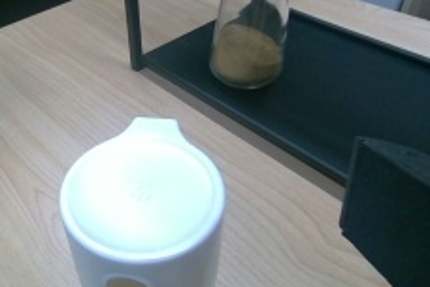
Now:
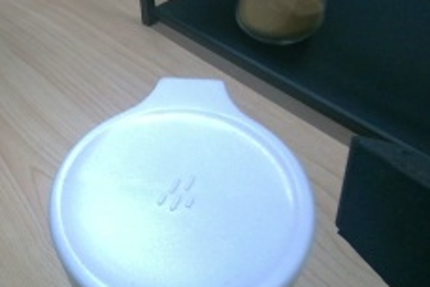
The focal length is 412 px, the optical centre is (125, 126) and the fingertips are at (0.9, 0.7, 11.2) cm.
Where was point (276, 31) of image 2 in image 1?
[241, 78]
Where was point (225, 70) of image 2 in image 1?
[200, 110]
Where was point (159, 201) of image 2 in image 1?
[130, 195]
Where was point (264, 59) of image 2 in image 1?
[232, 101]
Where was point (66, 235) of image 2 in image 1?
[71, 215]
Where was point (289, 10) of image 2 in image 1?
[251, 61]
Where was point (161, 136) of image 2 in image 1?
[133, 157]
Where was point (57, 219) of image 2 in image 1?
[64, 207]
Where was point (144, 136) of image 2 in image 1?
[121, 157]
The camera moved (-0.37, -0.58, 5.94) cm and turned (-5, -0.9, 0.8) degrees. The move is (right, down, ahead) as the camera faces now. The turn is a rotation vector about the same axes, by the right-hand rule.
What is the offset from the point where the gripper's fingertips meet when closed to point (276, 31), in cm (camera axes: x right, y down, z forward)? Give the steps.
Same point in image 1: (241, 78)
Lens distortion: small
With the camera's turn undone = (241, 78) rotated by (5, 0.9, -0.8) degrees = (249, 39)
Disparity in x = 249 - 276 = -27 px
Pixels from centre = 249 - 125 = 124 px
Depth = (focal length * move right - pixels from centre * move ahead) / disparity = (412 * (-0.37) - 124 * 5.94) / (-27) = (-152.44 - 736.56) / (-27) = -889 / (-27) = 32.9 cm
Right of the camera = (x - centre x) * depth / focal length = (276 - 125) * 32.9 / 412 = 12.1 cm
Down from the camera = (y - centre y) * depth / focal length = (31 - 126) * 32.9 / 412 = -7.6 cm
Offset = (right, down, depth) - fingertips = (12.1, -7.6, 32.9) - (0.9, 0.7, 11.2) = (11.2, -8.3, 21.7) cm
Between the fingers? no
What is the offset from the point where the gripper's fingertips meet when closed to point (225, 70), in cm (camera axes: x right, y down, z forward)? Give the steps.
Same point in image 1: (200, 110)
Lens distortion: small
With the camera's turn undone = (200, 110) rotated by (5, 0.9, -0.8) degrees = (207, 73)
Disparity in x = 207 - 225 = -18 px
Pixels from centre = 207 - 125 = 82 px
Depth = (focal length * move right - pixels from centre * move ahead) / disparity = (412 * (-0.37) - 82 * 5.94) / (-18) = (-152.44 - 487.08) / (-18) = -639.52 / (-18) = 35.5 cm
Right of the camera = (x - centre x) * depth / focal length = (225 - 125) * 35.5 / 412 = 8.6 cm
Down from the camera = (y - centre y) * depth / focal length = (70 - 126) * 35.5 / 412 = -4.8 cm
Offset = (right, down, depth) - fingertips = (8.6, -4.8, 35.5) - (0.9, 0.7, 11.2) = (7.7, -5.5, 24.3) cm
Between the fingers? no
